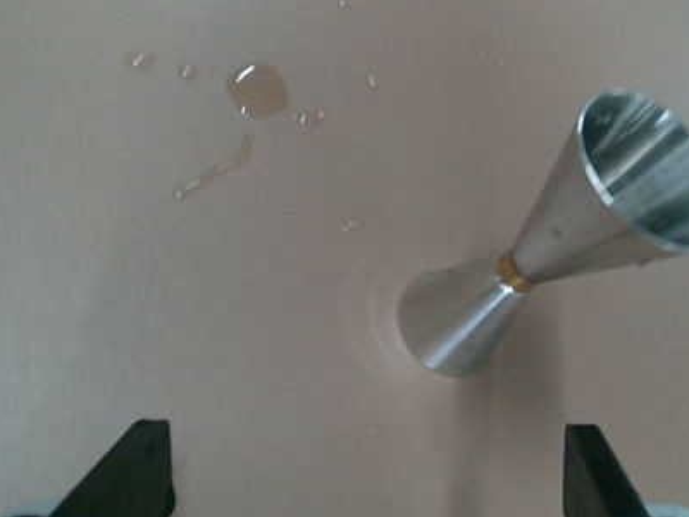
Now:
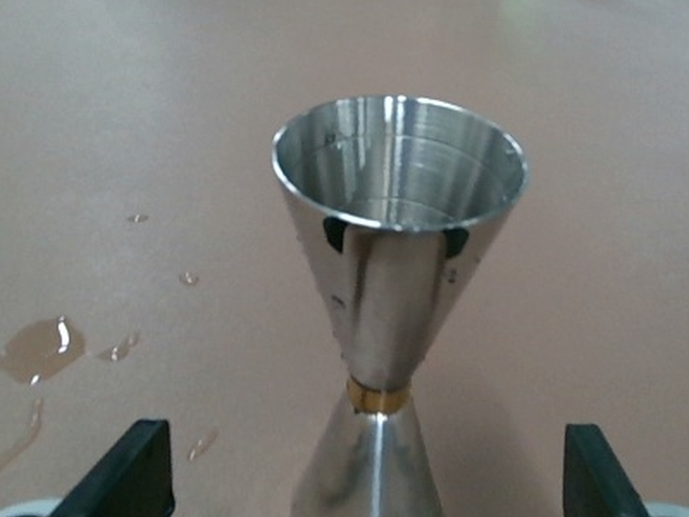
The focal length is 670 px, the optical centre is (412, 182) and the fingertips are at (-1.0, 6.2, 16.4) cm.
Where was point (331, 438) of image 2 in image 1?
[469, 281]
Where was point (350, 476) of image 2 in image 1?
[463, 308]
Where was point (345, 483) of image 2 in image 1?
[452, 308]
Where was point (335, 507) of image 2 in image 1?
[433, 316]
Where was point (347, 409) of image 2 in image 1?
[490, 271]
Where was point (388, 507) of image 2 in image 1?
[471, 338]
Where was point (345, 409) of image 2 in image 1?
[488, 269]
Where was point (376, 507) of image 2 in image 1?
[464, 333]
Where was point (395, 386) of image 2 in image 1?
[533, 280]
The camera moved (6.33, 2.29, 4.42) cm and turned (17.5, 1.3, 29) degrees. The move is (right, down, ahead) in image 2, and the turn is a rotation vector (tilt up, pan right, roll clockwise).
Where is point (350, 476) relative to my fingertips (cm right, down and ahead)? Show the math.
Match in image 1: (463, 308)
Lens distortion: small
Corrected for the turn = (463, 308) rotated by (-17.5, -1.3, -29) degrees = (567, 487)
Parallax in x = 567 - 350 = 217 px
Pixels from centre = 567 - 412 = 155 px
Depth = (focal length * move right - pixels from centre * move ahead) / parallax = (670 * 6.33 - 155 * 4.42) / 217 = (4241.1 - 685.1) / 217 = 3556 / 217 = 16.4 cm
Right of the camera = (x - centre x) * depth / focal length = (350 - 412) * 16.4 / 670 = -1.5 cm
Down from the camera = (y - centre y) * depth / focal length = (476 - 182) * 16.4 / 670 = 7.2 cm
From the fingertips = (right, down, depth) - fingertips = (-1.5, 7.2, 16.4) - (-1.0, 6.2, 16.4) = (-0.5, 1.0, 0.0) cm
If I closed now, would that point be between the fingertips? yes
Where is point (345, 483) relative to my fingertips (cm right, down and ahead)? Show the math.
Match in image 1: (452, 308)
Lens distortion: small
Corrected for the turn = (452, 308) rotated by (-17.5, -1.3, -29) degrees = (557, 493)
Parallax in x = 557 - 345 = 212 px
Pixels from centre = 557 - 412 = 145 px
Depth = (focal length * move right - pixels from centre * move ahead) / parallax = (670 * 6.33 - 145 * 4.42) / 212 = (4241.1 - 640.9) / 212 = 3600.2 / 212 = 17.0 cm
Right of the camera = (x - centre x) * depth / focal length = (345 - 412) * 17.0 / 670 = -1.7 cm
Down from the camera = (y - centre y) * depth / focal length = (483 - 182) * 17.0 / 670 = 7.6 cm
From the fingertips = (right, down, depth) - fingertips = (-1.7, 7.6, 17.0) - (-1.0, 6.2, 16.4) = (-0.7, 1.4, 0.6) cm
If I closed now, would that point be between the fingertips? maybe
